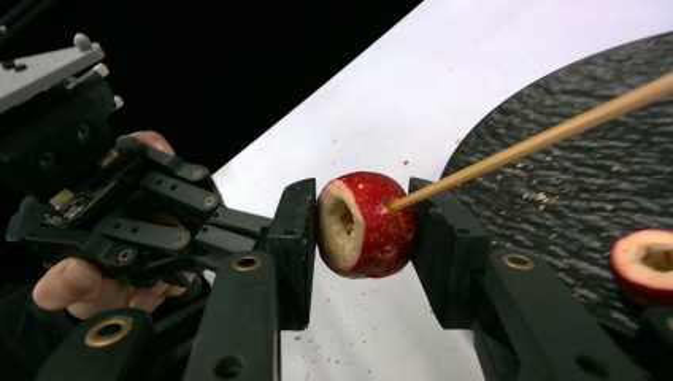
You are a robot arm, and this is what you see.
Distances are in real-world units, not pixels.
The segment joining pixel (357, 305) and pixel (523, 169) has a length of 5.0 inches.
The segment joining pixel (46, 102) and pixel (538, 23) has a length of 14.0 inches.
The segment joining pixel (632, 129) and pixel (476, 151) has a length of 3.0 inches.
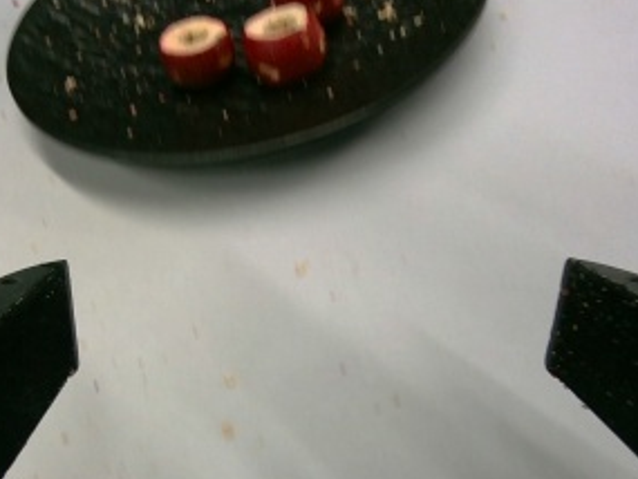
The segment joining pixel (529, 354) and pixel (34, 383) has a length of 4.5 inches.
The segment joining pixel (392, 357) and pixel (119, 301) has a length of 3.4 inches.
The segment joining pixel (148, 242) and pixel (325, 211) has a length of 2.4 inches.
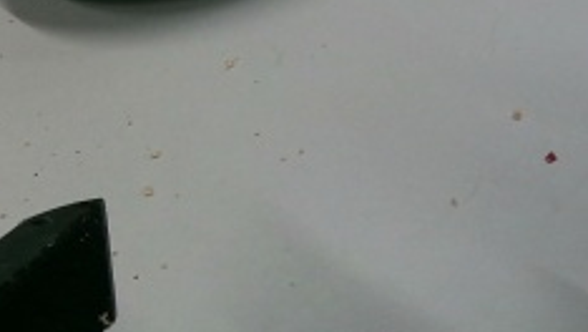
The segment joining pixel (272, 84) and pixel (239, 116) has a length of 0.6 inches.
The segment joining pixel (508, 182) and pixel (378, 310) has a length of 1.8 inches.
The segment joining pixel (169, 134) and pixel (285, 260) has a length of 2.4 inches.
